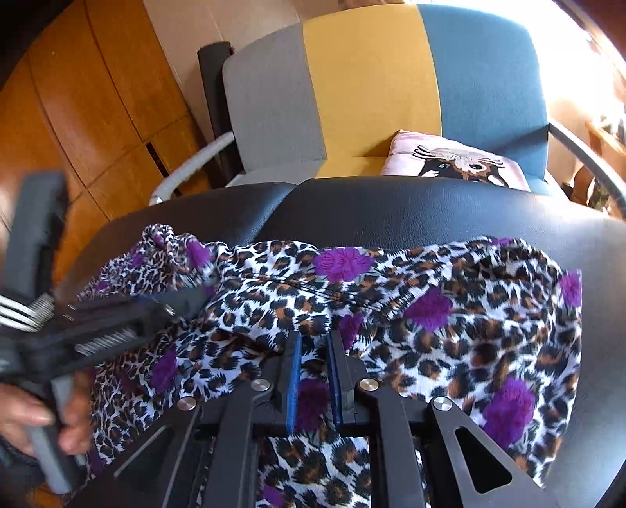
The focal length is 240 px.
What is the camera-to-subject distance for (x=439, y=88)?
44.8 centimetres

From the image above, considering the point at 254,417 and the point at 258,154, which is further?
the point at 258,154

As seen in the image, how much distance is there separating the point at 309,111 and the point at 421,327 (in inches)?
30.16

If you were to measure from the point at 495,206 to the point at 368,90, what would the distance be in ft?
1.918

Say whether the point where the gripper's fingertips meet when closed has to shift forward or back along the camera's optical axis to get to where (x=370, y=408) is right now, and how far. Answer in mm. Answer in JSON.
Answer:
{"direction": "back", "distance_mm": 60}

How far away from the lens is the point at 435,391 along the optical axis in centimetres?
9.9

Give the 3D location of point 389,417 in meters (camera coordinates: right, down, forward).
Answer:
(0.023, 0.044, 0.060)

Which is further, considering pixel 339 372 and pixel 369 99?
pixel 369 99

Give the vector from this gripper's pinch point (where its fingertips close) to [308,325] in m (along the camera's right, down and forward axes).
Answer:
(-0.003, -0.007, 0.002)

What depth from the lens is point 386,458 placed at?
0.148ft

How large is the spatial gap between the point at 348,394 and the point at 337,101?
0.769m

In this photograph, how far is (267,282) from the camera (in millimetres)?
163

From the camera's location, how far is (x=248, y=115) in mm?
736

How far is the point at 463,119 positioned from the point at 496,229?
0.573m

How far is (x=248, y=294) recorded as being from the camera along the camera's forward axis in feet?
0.517

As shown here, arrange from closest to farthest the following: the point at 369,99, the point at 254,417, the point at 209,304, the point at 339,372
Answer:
the point at 254,417, the point at 339,372, the point at 209,304, the point at 369,99

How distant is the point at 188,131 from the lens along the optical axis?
1.042 meters

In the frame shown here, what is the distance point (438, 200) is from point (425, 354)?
156mm

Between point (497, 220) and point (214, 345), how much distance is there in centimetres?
25.1

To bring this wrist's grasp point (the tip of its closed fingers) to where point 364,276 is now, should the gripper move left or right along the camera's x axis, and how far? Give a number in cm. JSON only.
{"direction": "right", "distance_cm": 3.2}

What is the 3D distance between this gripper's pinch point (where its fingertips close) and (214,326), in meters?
0.069

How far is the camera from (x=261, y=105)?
688 mm

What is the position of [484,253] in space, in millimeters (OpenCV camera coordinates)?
(110, -12, 124)

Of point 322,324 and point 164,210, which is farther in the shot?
point 164,210

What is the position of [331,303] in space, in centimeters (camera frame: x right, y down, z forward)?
(1.2, 1.8, 13.9)

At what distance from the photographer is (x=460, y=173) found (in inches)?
16.54

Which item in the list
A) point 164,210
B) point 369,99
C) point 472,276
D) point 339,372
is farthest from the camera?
point 369,99
